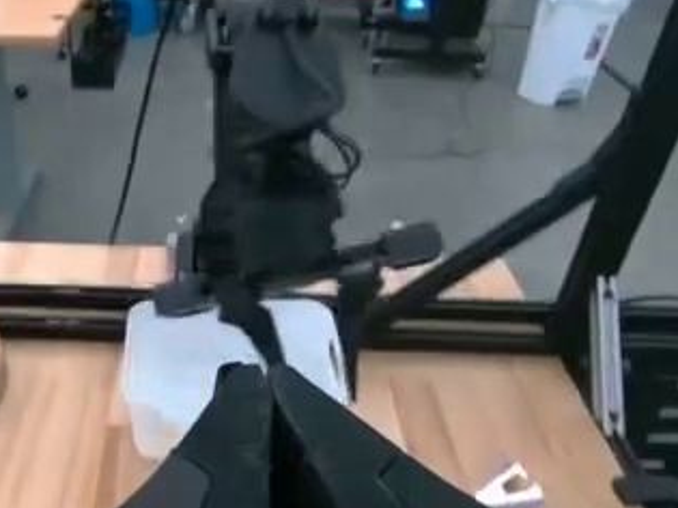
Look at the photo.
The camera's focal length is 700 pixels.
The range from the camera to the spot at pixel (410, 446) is 66.5 cm.
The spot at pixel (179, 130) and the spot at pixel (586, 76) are 212.5 cm apart.
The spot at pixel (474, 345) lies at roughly 79.2 cm from the camera.
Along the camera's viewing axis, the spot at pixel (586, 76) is 388.7 cm out.
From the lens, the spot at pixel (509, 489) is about 62.3 cm away.
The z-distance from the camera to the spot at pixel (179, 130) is 315.0 cm.
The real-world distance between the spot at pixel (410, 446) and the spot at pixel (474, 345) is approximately 16.9 cm.
